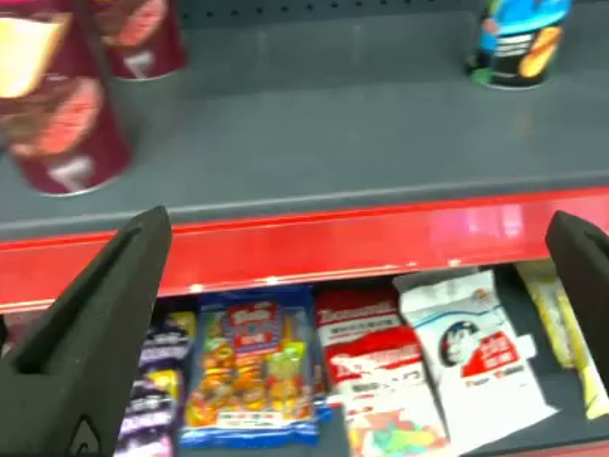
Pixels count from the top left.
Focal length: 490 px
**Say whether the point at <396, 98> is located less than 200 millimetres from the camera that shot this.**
No

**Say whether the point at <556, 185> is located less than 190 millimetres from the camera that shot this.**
No

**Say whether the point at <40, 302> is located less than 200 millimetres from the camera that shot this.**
No

